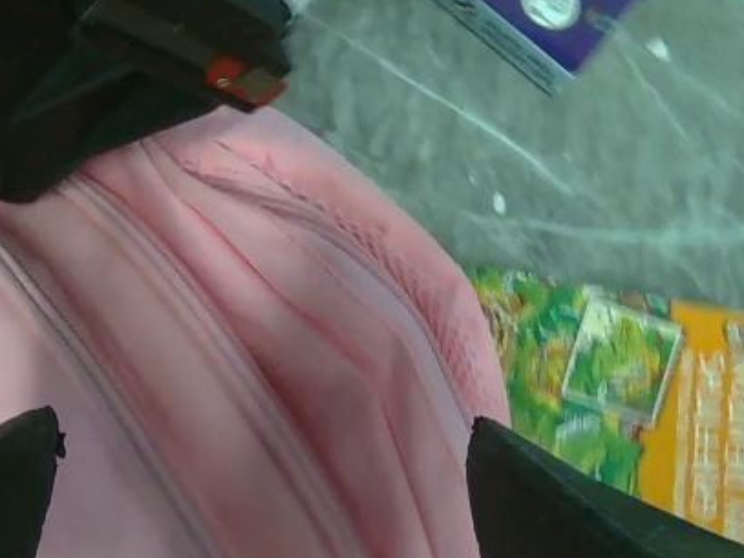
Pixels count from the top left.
gripper pushed 0.02 m where it points... still short of the bag at (260, 354)? Reply YES or NO.
Answer: YES
Can you confirm the jaws are lined up with the bag at (260, 354) to within 0.02 m? Reply YES or NO.
Answer: NO
